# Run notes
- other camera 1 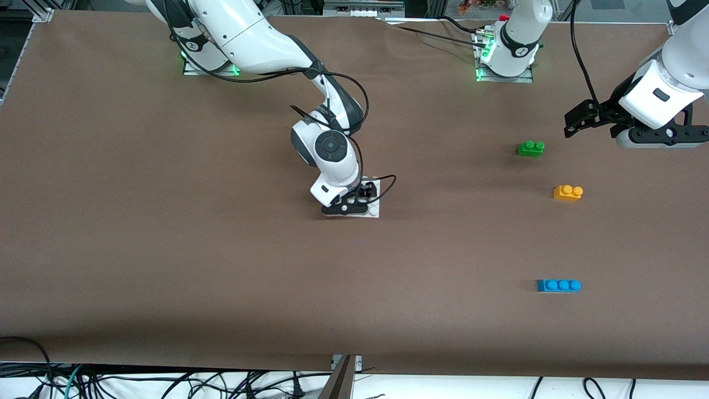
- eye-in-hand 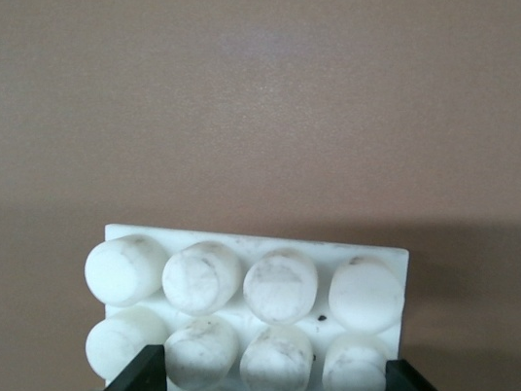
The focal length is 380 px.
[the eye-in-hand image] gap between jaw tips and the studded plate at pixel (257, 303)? 4.6 centimeters
